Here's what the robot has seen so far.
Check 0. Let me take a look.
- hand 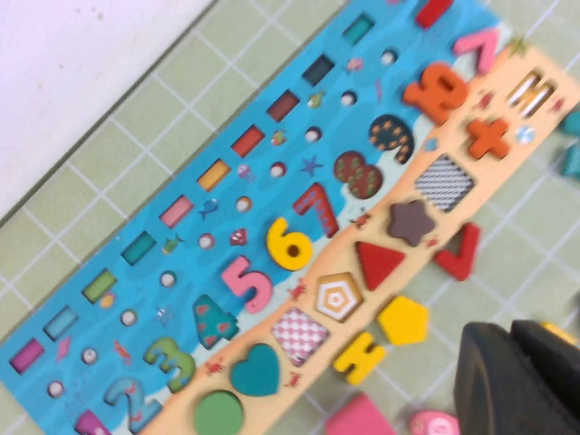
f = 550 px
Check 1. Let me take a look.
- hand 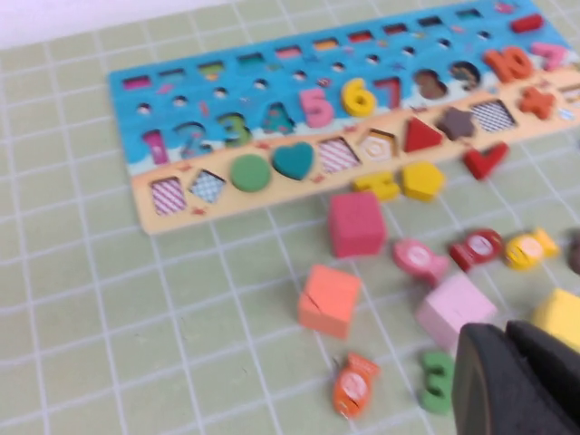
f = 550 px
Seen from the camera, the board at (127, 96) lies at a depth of 0.52 m.
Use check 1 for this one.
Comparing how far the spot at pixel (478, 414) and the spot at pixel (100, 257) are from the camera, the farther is the spot at pixel (100, 257).
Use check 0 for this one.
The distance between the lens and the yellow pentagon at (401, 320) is 0.40 m.
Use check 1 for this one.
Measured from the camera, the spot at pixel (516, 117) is 0.53 m away.
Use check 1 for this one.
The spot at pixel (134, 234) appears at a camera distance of 0.45 m.
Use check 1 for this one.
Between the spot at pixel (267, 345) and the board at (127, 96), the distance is 0.28 m.
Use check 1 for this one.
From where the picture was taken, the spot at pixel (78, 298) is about 0.42 m away.
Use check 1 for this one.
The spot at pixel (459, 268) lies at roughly 0.44 m from the camera.
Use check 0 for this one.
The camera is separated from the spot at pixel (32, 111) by 0.40 m.
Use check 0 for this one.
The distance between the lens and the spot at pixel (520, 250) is 0.42 m.
